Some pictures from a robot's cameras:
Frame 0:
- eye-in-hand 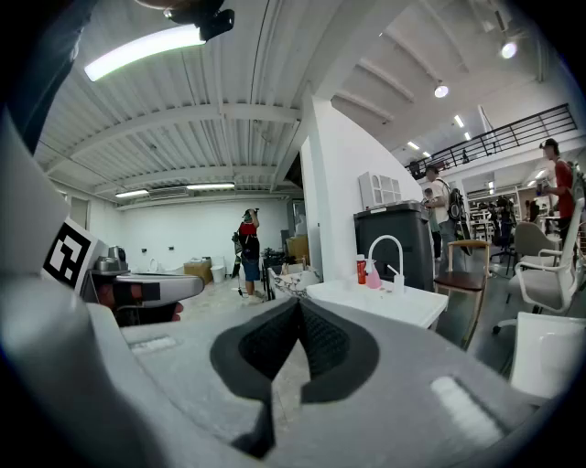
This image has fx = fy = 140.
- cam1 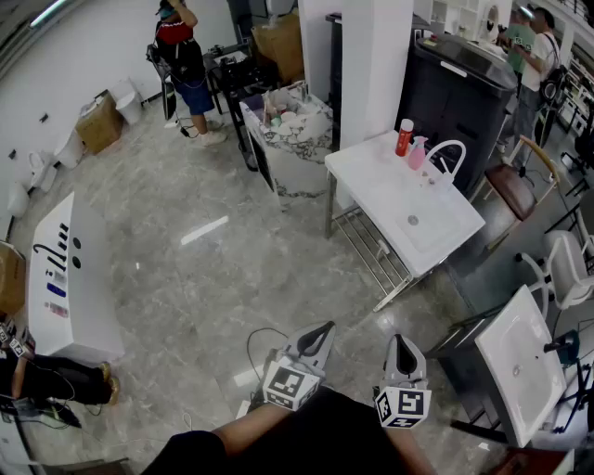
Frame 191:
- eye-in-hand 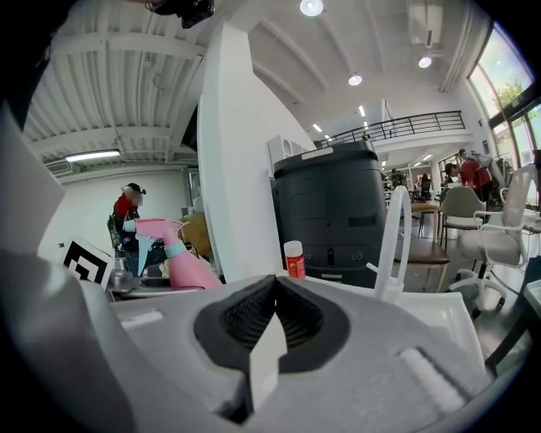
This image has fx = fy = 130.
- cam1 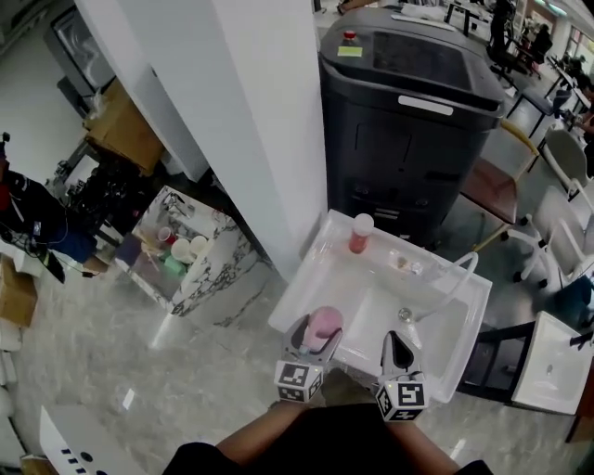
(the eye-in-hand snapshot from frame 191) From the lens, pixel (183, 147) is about 8ft away.
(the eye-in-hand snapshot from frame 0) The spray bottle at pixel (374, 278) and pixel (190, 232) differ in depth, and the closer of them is the spray bottle at pixel (374, 278).
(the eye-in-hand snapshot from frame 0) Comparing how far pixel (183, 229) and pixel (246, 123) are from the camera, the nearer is pixel (246, 123).
